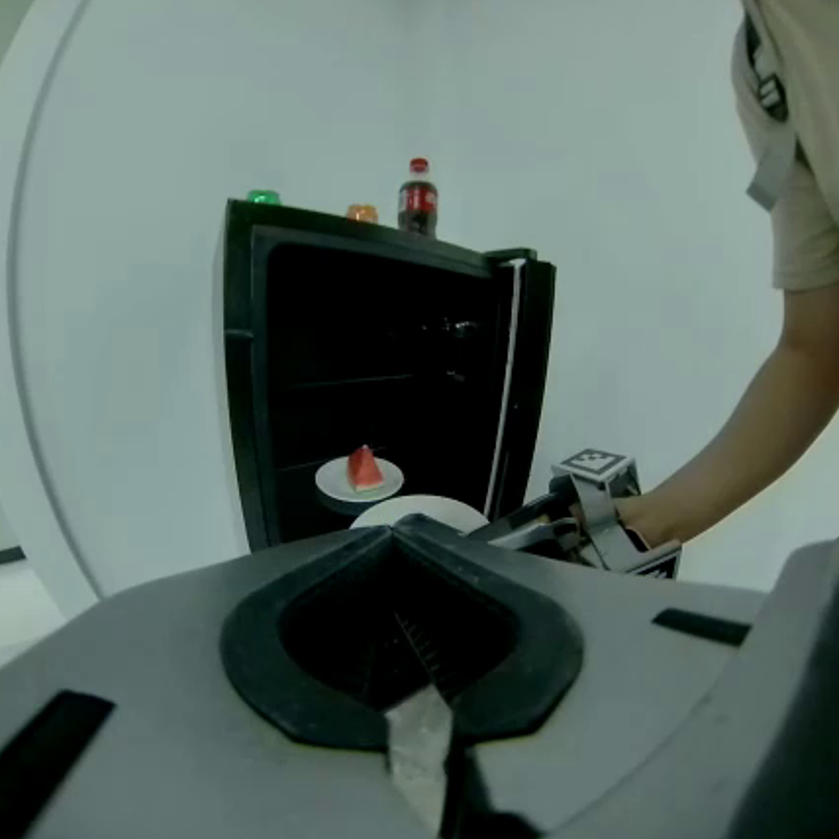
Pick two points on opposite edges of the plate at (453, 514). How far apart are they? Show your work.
Physical span: about 12.8 cm
Opposite edges: (368, 509), (483, 516)
Span in the image = sqrt((483 - 368)^2 + (516 - 509)^2) = 115 px
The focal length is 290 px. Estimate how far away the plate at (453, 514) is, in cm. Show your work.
Distance = focal length * physical span / span in the image = 290 * 12.8 / 115 = 32.3 cm
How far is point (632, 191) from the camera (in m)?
0.500
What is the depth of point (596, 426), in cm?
64.6
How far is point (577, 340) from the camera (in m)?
0.651
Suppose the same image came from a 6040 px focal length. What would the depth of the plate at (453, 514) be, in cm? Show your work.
Distance = focal length * physical span / span in the image = 6040 * 12.8 / 115 = 672.3 cm
